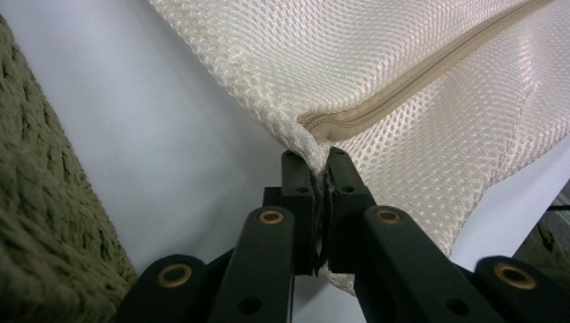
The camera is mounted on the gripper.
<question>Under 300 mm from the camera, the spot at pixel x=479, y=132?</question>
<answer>Yes.</answer>
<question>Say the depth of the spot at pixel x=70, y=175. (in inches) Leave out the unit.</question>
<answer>3.7</answer>
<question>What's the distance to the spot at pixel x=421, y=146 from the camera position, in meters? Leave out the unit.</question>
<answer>0.140</answer>
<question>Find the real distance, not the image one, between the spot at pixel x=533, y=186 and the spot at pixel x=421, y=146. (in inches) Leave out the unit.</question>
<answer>3.5</answer>
